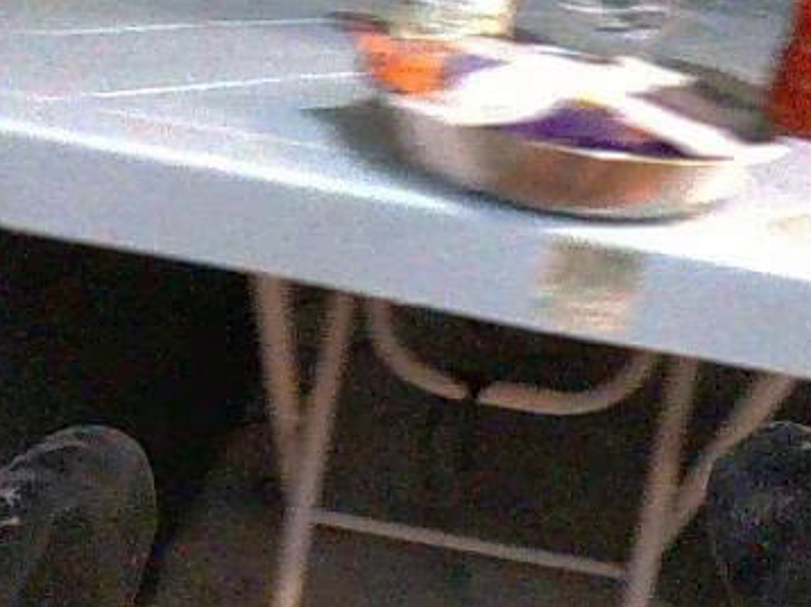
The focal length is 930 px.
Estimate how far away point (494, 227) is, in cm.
32.3
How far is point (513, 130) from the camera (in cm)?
31.2
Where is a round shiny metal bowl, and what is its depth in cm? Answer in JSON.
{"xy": [544, 175], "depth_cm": 31.1}
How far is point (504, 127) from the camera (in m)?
0.314
